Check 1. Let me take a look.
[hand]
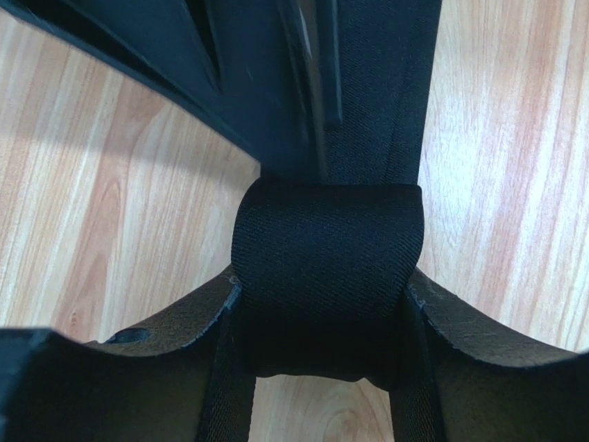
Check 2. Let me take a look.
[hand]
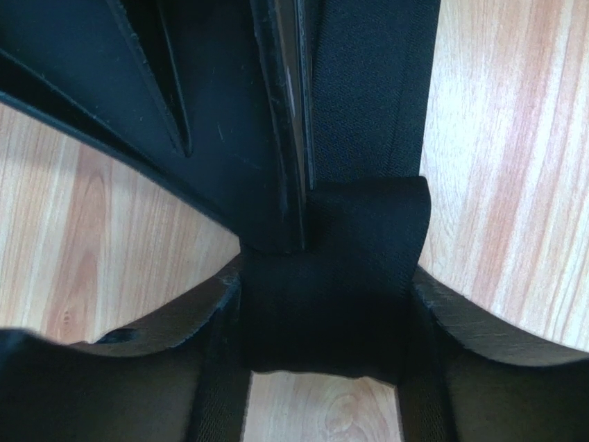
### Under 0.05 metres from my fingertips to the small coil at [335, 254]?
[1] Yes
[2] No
[1]

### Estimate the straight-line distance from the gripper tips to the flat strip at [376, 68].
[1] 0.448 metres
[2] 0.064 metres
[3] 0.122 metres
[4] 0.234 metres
[2]

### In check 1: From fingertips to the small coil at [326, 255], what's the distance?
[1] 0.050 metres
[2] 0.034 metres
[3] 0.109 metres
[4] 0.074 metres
[2]

